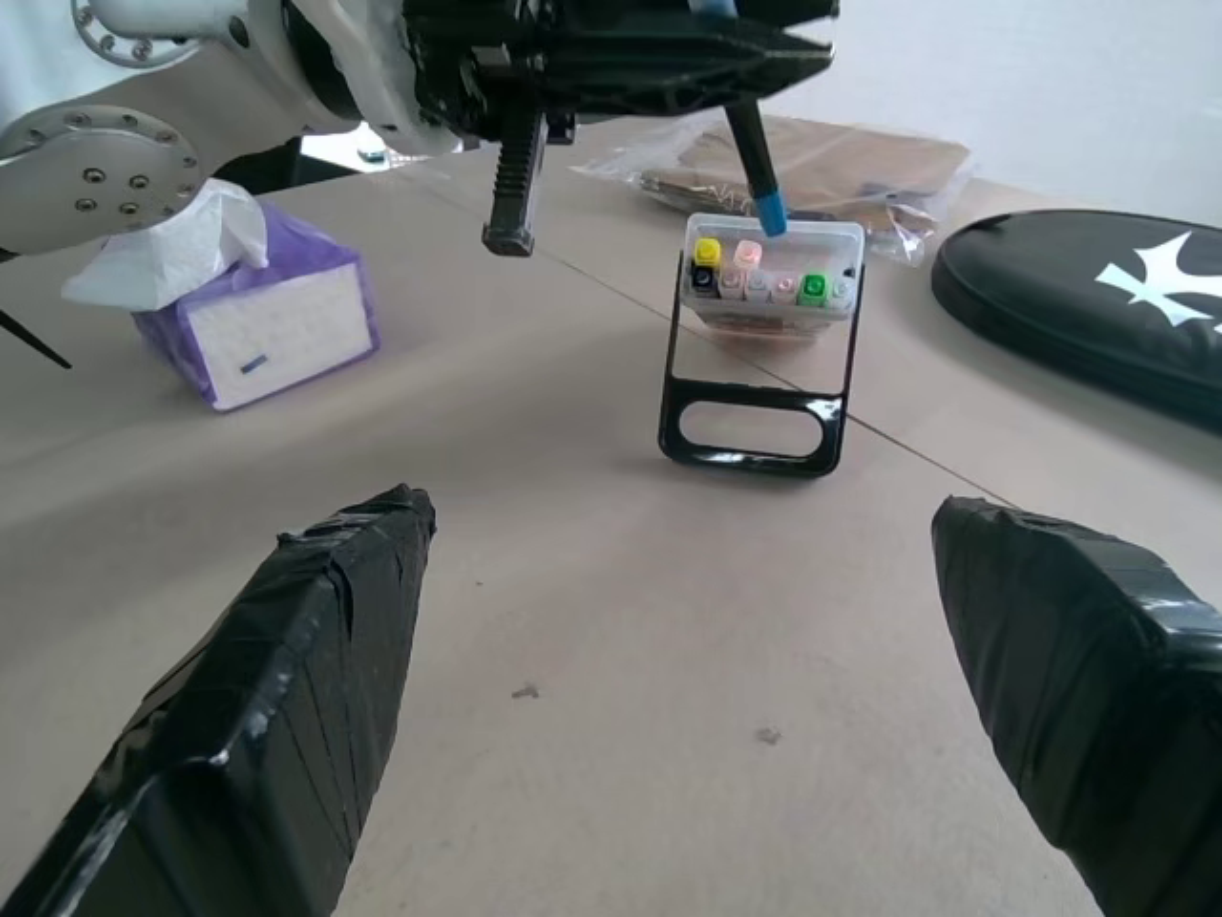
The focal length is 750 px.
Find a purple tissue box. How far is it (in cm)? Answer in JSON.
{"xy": [256, 333], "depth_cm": 34.5}
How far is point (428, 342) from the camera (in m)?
0.399
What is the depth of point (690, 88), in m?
0.198
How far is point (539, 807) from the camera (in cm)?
19.8
